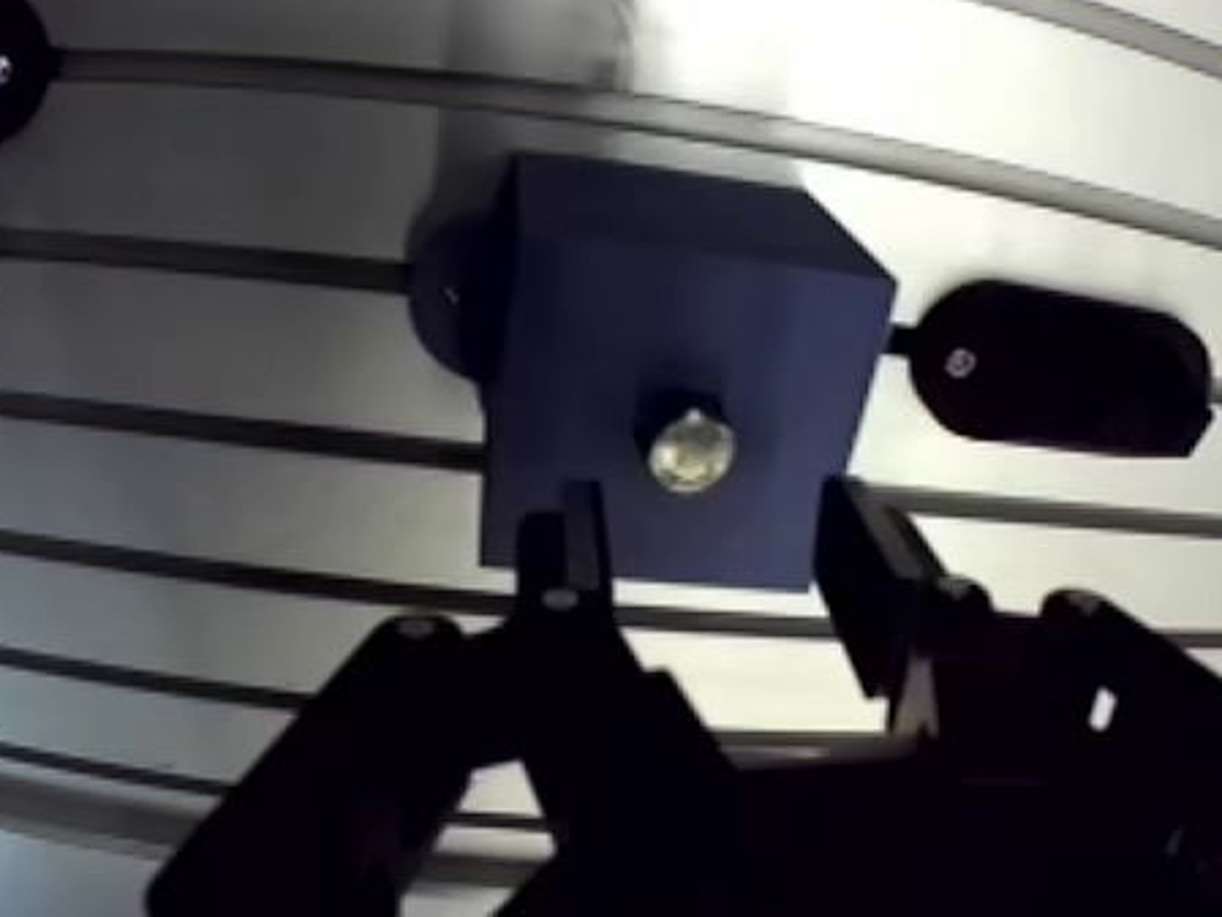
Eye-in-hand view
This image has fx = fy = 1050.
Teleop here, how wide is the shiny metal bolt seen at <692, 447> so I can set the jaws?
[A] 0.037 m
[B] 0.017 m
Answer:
[B] 0.017 m
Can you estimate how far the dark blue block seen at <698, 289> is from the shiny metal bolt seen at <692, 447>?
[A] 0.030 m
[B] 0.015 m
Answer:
[A] 0.030 m
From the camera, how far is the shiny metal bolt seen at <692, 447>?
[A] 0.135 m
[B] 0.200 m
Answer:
[B] 0.200 m
